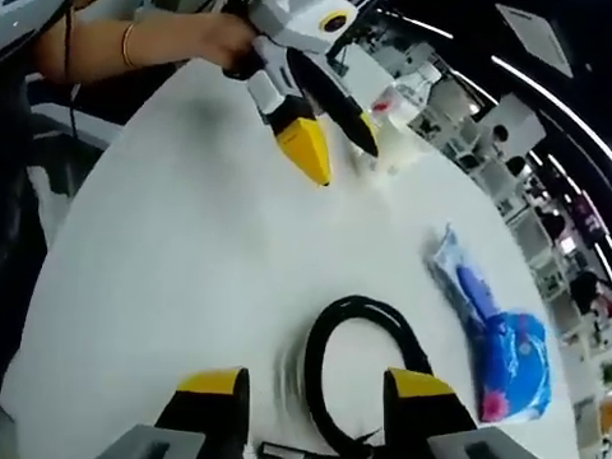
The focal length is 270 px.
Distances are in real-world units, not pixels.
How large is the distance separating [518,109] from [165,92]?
5.890 meters

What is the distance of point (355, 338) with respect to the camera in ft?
0.641

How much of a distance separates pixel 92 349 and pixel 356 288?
20.5 centimetres

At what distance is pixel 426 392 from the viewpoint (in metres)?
0.082

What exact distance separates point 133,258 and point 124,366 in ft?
0.220

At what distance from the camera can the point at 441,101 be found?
4451mm

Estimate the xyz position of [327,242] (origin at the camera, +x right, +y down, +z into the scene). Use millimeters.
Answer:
(19, 12, 246)

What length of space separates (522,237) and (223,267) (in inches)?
112.62

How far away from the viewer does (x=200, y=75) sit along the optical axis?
325mm

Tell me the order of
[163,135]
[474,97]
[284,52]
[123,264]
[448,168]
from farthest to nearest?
[474,97] → [448,168] → [163,135] → [284,52] → [123,264]

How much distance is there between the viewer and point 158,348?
12.2cm

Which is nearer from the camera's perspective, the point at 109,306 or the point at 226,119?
the point at 109,306

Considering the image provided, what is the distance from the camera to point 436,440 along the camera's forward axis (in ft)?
0.176

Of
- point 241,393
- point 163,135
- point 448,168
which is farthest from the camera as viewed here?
point 448,168

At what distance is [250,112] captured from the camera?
323 millimetres

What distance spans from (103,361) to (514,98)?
609.0 cm

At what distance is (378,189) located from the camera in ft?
1.220

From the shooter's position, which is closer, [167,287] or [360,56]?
[167,287]

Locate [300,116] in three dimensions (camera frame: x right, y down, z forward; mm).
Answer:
(-4, -71, 159)

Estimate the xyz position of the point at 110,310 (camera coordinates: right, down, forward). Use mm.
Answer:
(-110, 42, 118)

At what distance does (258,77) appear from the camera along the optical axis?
164 mm

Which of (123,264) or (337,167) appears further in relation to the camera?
(337,167)

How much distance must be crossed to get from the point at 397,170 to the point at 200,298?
0.287m
